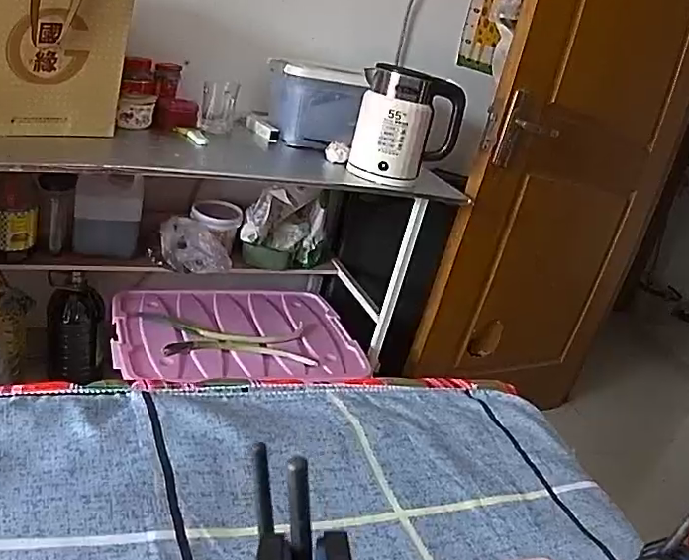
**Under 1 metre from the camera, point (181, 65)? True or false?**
False.

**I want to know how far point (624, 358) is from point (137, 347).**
Roughly 2.29 metres.

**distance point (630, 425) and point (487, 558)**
Roughly 1.98 metres.

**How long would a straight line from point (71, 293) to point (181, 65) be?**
Roughly 0.61 metres.

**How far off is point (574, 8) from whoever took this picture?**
Roughly 1.21 metres.

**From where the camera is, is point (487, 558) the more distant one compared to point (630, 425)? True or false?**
False.

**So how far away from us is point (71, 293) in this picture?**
Roughly 1.40 metres.

